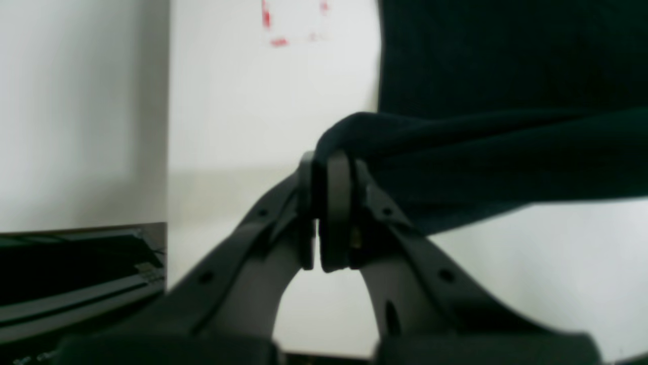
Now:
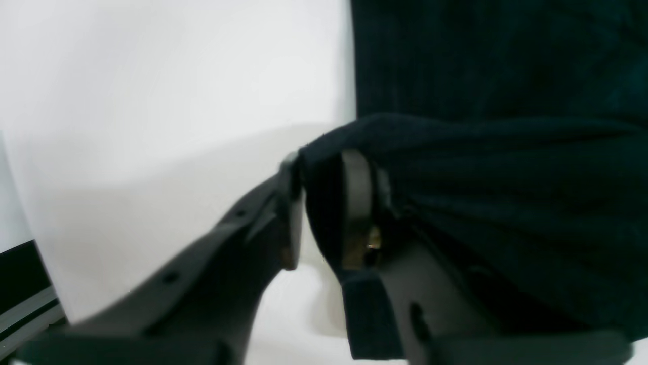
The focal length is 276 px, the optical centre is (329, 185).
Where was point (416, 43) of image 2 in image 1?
[418, 118]
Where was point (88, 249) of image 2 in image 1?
[196, 212]
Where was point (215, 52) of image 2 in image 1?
[316, 109]
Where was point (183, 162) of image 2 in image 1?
[280, 164]
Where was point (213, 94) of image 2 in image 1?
[309, 129]
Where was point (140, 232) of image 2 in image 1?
[238, 204]
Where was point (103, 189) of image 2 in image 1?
[222, 174]
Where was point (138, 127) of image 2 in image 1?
[259, 141]
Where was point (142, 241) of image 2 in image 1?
[237, 209]
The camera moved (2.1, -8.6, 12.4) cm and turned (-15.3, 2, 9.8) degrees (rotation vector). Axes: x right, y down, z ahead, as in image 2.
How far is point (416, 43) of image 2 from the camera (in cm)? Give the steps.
In image 1: (418, 118)
Lens distortion: small
Without the rotation = (418, 118) rotated by (15.3, -2, -9.8) degrees = (397, 18)
Parallax in y = 18 - 43 = -25 px
Pixels from centre = 18 - 185 = -167 px
Depth = (focal length * move down - pixels from centre * move ahead) / parallax = (276 * (-8.6) - (-167) * 12.4) / (-25) = (-2373.6 - (-2070.8)) / (-25) = -302.8 / (-25) = 12.1 cm
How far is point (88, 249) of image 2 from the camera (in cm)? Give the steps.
In image 1: (196, 212)
Lens distortion: small
Without the rotation = (196, 212) rotated by (15.3, -2, -9.8) degrees = (184, 162)
Parallax in x = 184 - 88 = 96 px
Pixels from centre = 184 - 329 = -145 px
Depth = (focal length * move right - pixels from centre * move ahead) / parallax = (276 * 2.1 - (-145) * 12.4) / 96 = (579.6 - (-1798)) / 96 = 2377.6 / 96 = 24.8 cm
